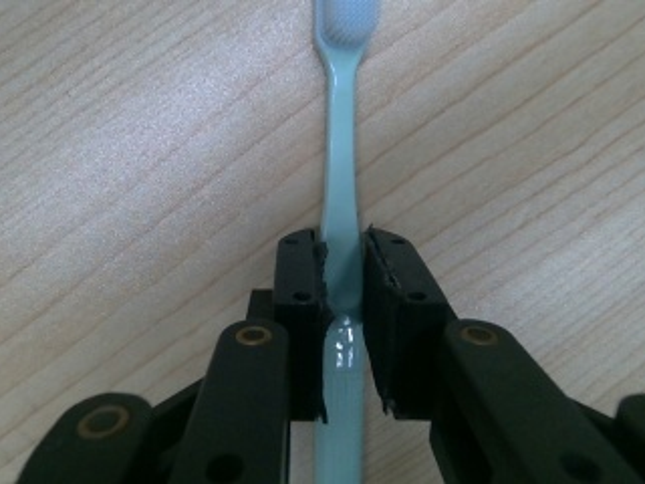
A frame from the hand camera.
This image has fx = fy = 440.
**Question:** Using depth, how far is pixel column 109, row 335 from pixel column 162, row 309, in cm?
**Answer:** Roughly 1.6 cm.

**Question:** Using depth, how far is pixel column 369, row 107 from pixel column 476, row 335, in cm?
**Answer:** Roughly 5.9 cm.

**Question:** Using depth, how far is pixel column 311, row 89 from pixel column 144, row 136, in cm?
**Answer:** Roughly 4.1 cm.

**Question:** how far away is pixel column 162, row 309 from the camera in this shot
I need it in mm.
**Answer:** Roughly 110 mm.

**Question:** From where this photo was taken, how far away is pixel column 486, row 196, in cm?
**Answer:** Roughly 11.2 cm.

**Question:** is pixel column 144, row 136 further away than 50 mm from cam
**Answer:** Yes.

